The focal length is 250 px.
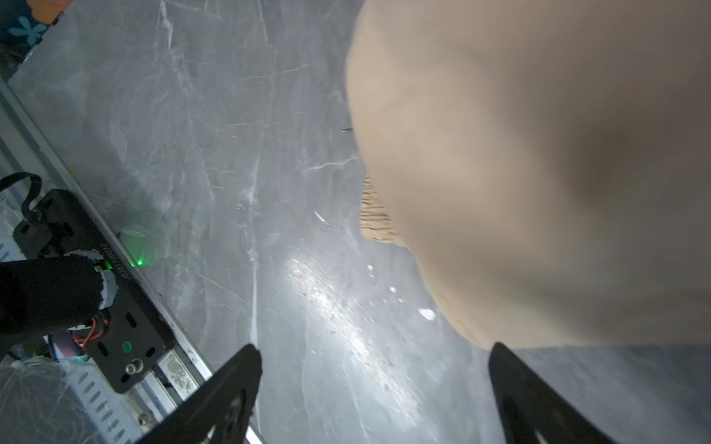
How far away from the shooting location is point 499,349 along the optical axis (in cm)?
8.4

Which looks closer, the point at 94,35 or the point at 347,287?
the point at 347,287

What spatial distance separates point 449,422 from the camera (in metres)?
0.216

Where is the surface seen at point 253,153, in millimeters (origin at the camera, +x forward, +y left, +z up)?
(242, 115, 56)

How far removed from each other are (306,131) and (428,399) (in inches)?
9.99

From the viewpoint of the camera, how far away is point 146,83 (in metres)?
0.257

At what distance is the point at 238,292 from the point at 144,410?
0.455 feet

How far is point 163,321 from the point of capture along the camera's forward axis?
0.808 feet

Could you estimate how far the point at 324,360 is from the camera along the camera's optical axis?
22.9 cm

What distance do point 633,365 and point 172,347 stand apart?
41.0 centimetres

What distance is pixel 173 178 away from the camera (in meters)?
0.251

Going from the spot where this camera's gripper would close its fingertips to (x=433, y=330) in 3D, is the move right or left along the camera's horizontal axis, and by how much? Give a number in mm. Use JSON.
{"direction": "right", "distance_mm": 55}

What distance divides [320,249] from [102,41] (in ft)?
1.031

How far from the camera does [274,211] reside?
0.783 ft

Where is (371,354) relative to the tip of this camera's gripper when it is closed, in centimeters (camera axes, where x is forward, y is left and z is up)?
(13.1, -0.1, -6.9)

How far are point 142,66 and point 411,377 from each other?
1.294ft

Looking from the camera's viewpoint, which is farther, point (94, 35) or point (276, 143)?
point (94, 35)

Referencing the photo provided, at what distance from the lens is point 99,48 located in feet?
0.867

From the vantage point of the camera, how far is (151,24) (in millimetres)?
258

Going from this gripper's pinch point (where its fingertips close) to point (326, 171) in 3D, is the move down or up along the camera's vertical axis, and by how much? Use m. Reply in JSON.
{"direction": "up", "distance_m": 0.088}

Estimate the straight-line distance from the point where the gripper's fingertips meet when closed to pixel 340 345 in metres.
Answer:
0.150

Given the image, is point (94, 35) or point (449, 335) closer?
point (449, 335)

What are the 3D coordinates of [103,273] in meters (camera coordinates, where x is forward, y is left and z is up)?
(0.235, 0.255, -0.052)

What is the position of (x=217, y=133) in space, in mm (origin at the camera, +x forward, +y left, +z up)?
(247, 153, 76)

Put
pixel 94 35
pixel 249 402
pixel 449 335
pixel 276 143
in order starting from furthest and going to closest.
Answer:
1. pixel 94 35
2. pixel 276 143
3. pixel 449 335
4. pixel 249 402

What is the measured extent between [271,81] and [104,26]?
199mm

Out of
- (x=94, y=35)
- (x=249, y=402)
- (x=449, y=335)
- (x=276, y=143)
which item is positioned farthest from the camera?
(x=94, y=35)
